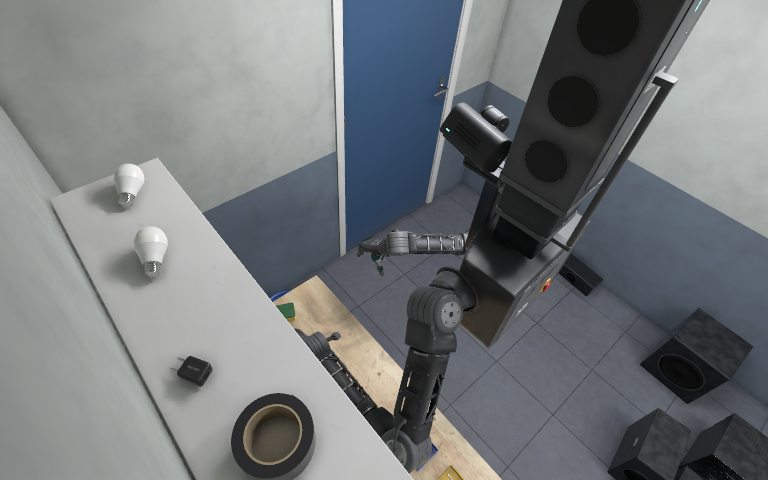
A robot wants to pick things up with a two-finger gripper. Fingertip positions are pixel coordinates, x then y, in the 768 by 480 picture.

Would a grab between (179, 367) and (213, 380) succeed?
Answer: Yes

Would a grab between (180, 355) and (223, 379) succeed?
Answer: Yes

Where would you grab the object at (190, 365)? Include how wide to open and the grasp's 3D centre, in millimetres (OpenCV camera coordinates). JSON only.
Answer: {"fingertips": [[185, 390], [206, 358]], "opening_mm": 58, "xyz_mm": [-307, 219, 696]}

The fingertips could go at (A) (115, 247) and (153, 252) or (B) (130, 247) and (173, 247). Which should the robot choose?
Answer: B

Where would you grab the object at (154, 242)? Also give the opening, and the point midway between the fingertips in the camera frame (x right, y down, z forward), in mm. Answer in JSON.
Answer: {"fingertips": [[131, 247], [170, 250]], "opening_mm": 77, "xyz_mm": [-453, 18, 825]}

